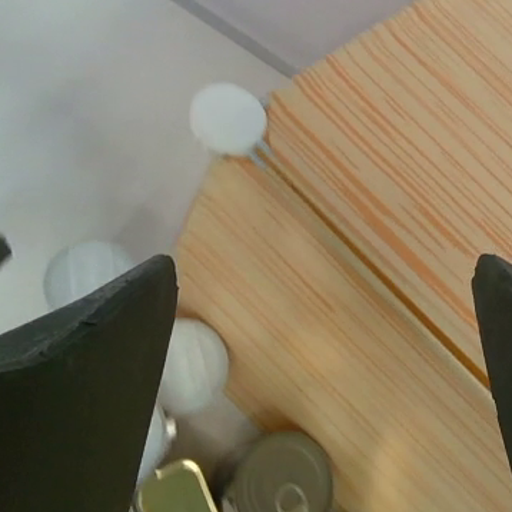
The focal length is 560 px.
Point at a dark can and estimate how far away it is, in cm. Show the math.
Location: (276, 489)
Edge pixels: (219, 496), (331, 482)
Apparent span = √((331 - 219)² + (496 - 482)²) = 113 px
True span ≈ 8.2 cm
Depth = focal length · true span / apparent span = 560 · 8.2 / 113 = 40.6 cm
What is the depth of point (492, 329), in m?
0.13
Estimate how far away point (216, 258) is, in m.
0.36
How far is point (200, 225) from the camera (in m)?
0.34
